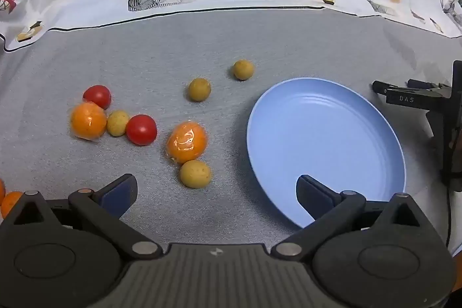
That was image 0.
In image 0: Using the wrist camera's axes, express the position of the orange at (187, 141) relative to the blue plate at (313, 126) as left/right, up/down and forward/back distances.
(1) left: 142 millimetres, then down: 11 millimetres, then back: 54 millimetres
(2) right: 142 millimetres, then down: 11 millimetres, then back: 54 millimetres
1
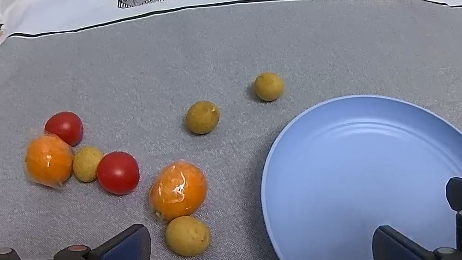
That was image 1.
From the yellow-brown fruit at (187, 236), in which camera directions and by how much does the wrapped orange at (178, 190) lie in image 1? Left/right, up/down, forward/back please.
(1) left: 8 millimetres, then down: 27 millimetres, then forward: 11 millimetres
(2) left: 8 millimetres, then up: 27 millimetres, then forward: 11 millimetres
2
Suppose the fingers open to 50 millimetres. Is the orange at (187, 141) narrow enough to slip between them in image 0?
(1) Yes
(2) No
1
